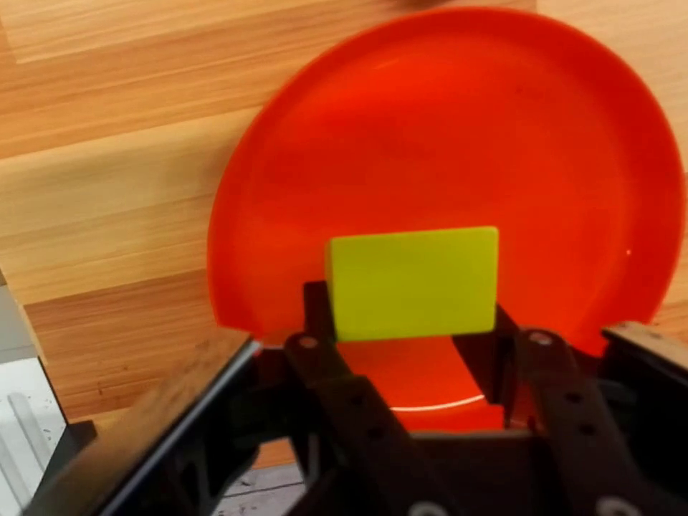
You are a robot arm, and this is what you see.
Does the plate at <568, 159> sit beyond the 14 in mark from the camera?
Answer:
no
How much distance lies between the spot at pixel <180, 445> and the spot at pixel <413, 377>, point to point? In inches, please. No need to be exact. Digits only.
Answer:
6
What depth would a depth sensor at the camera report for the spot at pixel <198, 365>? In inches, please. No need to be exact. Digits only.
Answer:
4
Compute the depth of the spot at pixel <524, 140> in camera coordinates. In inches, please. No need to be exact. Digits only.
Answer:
8
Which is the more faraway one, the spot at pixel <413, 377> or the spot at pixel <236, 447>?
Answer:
spot at pixel <413, 377>
